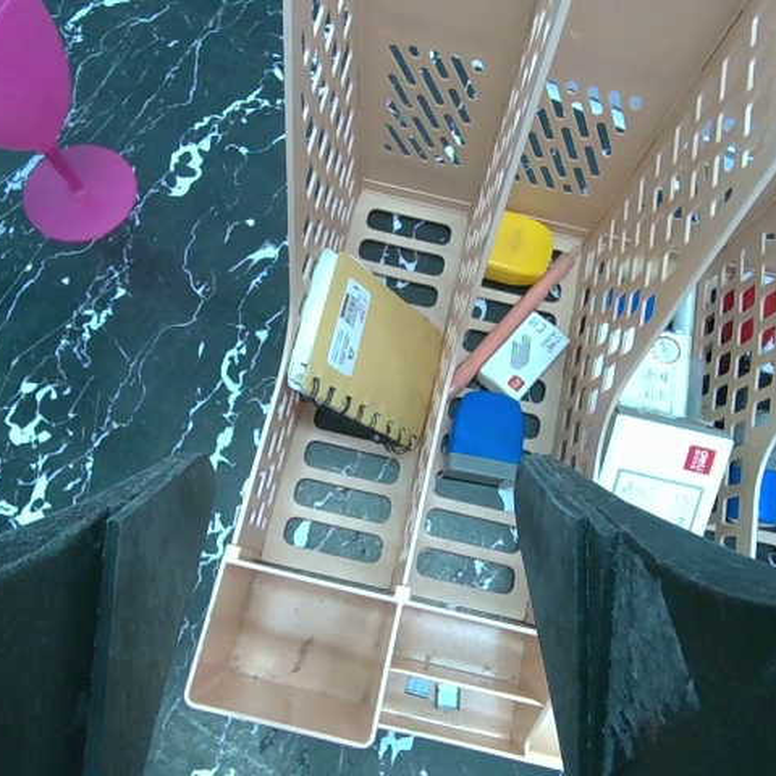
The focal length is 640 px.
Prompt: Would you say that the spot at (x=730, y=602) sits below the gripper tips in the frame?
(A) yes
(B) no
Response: A

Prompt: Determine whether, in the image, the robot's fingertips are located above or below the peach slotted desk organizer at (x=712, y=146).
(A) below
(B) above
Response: A

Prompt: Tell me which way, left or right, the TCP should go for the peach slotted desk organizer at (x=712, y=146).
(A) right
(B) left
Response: A

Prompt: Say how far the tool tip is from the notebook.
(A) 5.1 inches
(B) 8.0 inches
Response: B

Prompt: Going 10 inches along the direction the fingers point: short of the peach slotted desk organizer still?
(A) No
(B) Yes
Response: A

